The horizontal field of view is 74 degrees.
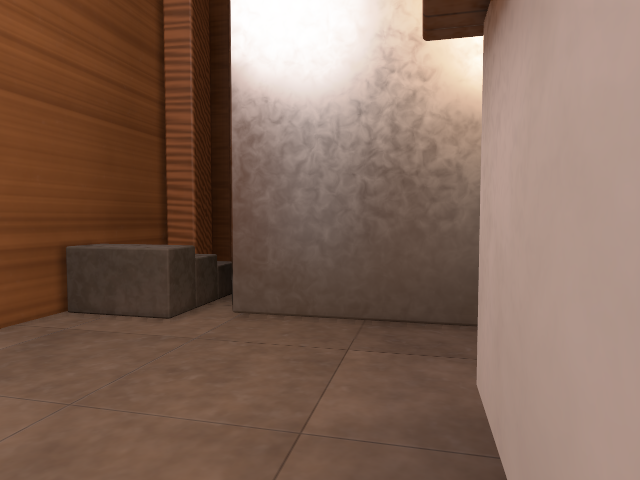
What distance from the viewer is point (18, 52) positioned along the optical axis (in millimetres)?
1699

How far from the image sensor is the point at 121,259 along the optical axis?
1.83 m

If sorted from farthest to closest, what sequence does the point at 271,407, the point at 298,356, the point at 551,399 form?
the point at 298,356, the point at 271,407, the point at 551,399

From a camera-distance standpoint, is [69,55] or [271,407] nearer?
[271,407]

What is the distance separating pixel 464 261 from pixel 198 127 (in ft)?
5.92

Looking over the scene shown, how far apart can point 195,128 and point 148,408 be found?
1978mm

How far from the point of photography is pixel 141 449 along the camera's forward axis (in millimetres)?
784

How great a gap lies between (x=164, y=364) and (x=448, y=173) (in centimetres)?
121.5

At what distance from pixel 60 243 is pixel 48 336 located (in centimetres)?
53.6

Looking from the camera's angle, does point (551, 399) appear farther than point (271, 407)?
No

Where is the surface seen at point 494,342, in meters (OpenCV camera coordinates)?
(0.291, 0.171, 0.707)

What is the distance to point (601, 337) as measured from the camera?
11.34 inches

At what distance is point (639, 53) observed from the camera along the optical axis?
0.794ft

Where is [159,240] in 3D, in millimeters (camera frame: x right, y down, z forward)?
(-993, 3, 2626)

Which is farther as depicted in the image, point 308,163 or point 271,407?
point 308,163

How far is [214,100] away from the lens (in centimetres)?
319.7

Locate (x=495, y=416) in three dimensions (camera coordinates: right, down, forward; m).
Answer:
(0.285, 0.287, 0.689)

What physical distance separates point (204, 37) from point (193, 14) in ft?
0.51

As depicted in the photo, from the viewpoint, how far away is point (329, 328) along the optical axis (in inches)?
64.72

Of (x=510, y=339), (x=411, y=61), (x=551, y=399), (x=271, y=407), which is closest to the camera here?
(x=551, y=399)

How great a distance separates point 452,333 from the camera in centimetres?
157.3

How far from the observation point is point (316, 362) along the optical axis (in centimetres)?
125.7

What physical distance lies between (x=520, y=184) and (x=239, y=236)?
4.844ft
